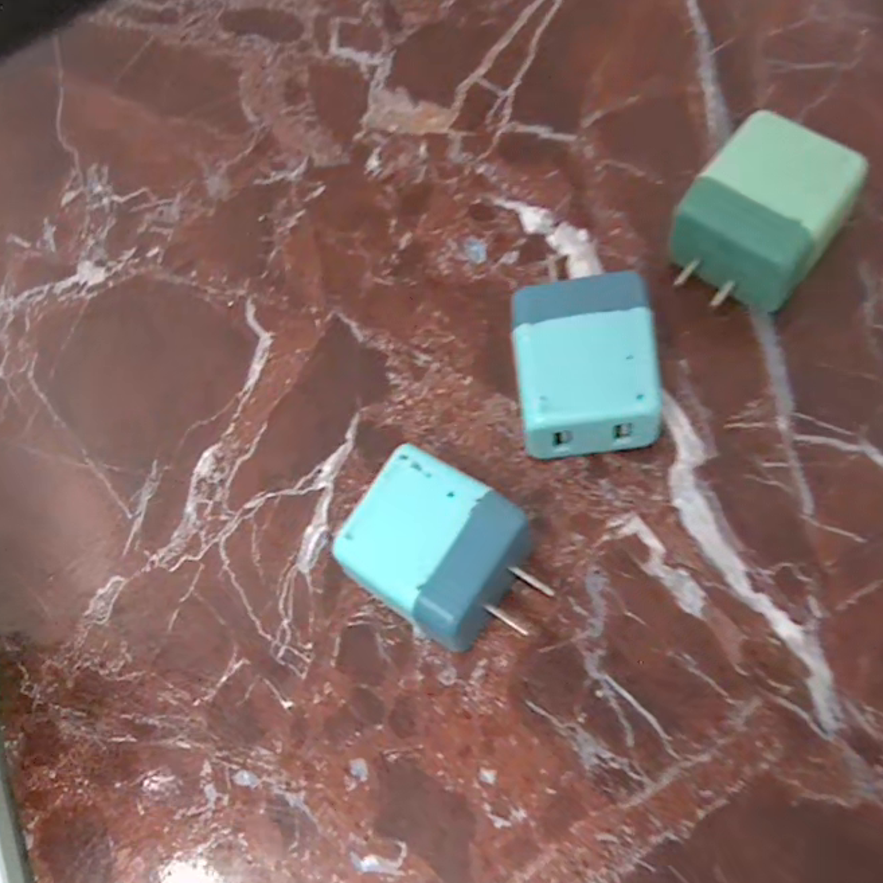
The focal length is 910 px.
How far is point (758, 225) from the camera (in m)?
0.27
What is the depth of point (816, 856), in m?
0.24
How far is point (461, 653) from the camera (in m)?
0.27
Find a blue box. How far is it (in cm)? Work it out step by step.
Position in the image: (583, 339)
Edge pixels: (576, 280), (597, 452)
Span in the image = √((597 − 576)² + (452 − 280)²) = 173 px
Actual span ≈ 4.9 cm
Depth = focal length × actual span / span in the image = 910 × 4.9 / 173 = 25.8 cm
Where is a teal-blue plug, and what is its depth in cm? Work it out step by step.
Position in the image: (432, 540)
Edge pixels: (363, 498), (504, 592)
Span in the image = √((504 − 363)² + (592 − 498)²) = 169 px
Actual span ≈ 4.8 cm
Depth = focal length × actual span / span in the image = 910 × 4.8 / 169 = 25.8 cm
